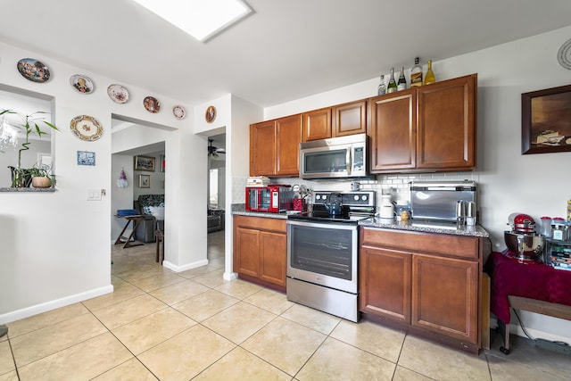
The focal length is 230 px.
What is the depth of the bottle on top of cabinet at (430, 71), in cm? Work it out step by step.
Opposite edges: (429, 59), (429, 84)
Real size: about 23.2 cm
Apparent size = 84 - 59 = 25 px
Distance from the camera = focal length * real size / apparent size = 230 * 23.2 / 25 = 213.4 cm
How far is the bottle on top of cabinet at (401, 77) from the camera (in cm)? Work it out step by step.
Opposite edges: (401, 67), (403, 89)
Real size: about 22.3 cm
Apparent size = sqrt((403 - 401)^2 + (89 - 67)^2) = 22 px
Distance from the camera = focal length * real size / apparent size = 230 * 22.3 / 22 = 233.1 cm
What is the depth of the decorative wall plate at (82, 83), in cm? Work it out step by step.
Opposite edges: (70, 83), (93, 84)
Real size: about 25.4 cm
Apparent size = sqrt((93 - 70)^2 + (84 - 83)^2) = 23 px
Distance from the camera = focal length * real size / apparent size = 230 * 25.4 / 23 = 254.0 cm
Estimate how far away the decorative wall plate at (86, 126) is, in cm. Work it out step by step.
Opposite edges: (70, 128), (103, 128)
Real size: about 36.2 cm
Apparent size = 103 - 70 = 33 px
Distance from the camera = focal length * real size / apparent size = 230 * 36.2 / 33 = 252.3 cm
